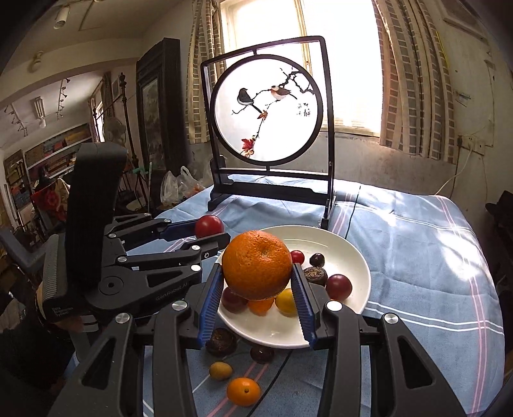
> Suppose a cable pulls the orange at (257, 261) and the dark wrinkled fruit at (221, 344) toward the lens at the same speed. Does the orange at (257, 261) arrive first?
yes
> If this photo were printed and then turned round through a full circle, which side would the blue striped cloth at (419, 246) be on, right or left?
right
